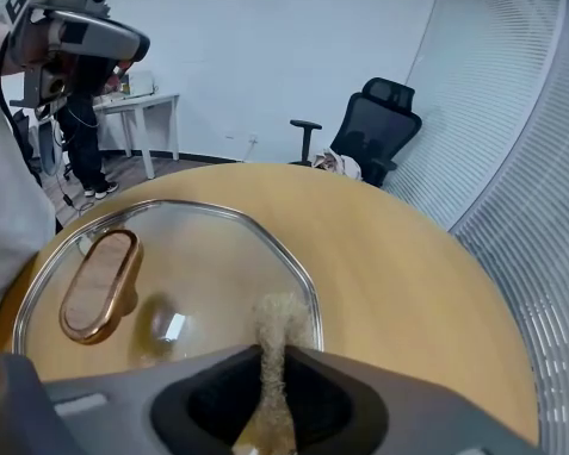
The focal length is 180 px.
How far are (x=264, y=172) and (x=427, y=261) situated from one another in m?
0.356

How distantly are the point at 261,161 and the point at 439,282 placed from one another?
2.011m

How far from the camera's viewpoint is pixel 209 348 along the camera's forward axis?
4.55 inches

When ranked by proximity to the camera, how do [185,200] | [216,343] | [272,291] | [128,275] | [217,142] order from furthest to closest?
1. [217,142]
2. [185,200]
3. [272,291]
4. [216,343]
5. [128,275]

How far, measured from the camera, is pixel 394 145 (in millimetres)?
1057

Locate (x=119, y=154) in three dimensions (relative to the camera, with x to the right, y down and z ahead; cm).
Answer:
(-222.8, -111.0, 191.7)

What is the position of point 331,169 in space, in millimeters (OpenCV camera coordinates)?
(329, -416, 1269)

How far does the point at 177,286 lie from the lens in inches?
5.84

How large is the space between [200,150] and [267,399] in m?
2.342

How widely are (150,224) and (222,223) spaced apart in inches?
3.62

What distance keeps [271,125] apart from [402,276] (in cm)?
193.3

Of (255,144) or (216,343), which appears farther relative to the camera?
(255,144)

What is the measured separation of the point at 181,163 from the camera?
6.288 ft

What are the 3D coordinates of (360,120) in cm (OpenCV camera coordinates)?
(53.9, -77.2, 118.0)

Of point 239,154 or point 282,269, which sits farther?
point 239,154

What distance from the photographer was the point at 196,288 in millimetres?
152

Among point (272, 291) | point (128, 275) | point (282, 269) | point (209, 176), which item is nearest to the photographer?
point (128, 275)

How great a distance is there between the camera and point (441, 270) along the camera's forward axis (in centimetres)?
27.2

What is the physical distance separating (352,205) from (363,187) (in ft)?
0.403

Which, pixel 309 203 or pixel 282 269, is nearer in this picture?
pixel 282 269

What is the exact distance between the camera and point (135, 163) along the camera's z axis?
1784mm

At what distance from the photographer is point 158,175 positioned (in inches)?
64.75

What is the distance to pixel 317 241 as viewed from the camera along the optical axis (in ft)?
0.795
